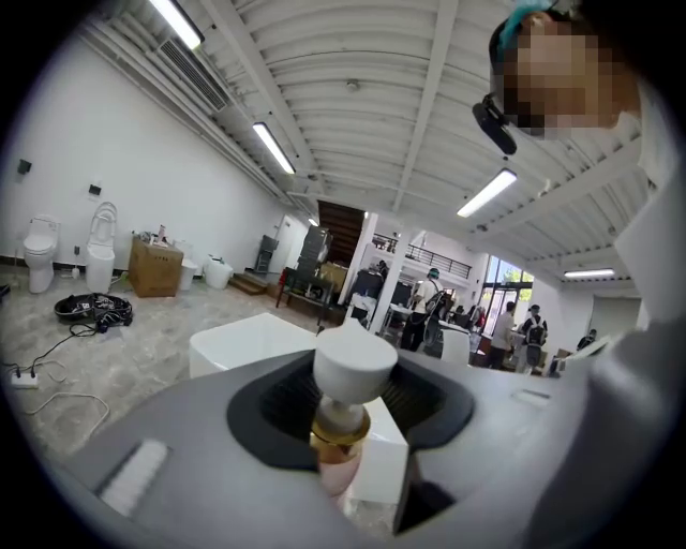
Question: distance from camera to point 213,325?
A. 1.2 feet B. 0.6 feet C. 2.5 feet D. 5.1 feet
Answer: D

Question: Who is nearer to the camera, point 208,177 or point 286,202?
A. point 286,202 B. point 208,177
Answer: B

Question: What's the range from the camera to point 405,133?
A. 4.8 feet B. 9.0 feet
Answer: A

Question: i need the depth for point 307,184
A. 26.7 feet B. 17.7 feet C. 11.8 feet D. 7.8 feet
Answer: C

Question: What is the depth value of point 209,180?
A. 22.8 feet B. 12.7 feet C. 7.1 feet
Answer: C

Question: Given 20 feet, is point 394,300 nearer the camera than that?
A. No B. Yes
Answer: B

